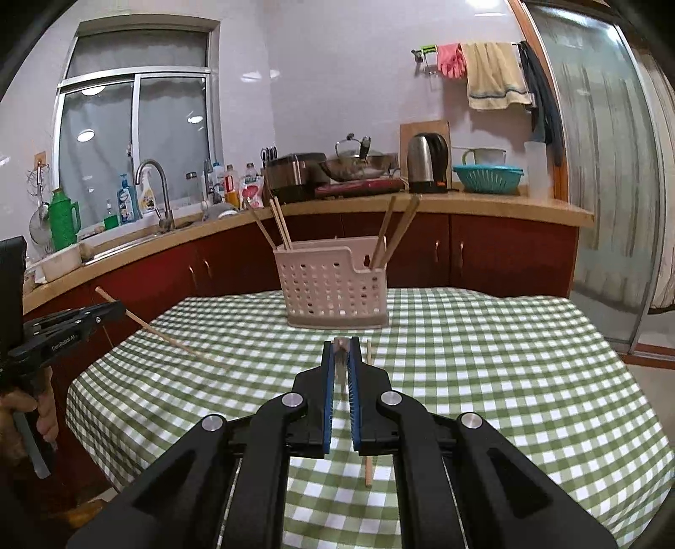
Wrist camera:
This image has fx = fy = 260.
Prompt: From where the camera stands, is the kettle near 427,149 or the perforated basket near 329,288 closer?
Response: the perforated basket

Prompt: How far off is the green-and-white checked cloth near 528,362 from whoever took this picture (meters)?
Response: 0.283 meters

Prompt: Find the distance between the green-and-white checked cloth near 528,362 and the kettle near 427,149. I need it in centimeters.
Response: 76.4 centimeters

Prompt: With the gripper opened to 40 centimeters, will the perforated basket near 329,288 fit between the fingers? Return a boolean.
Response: true

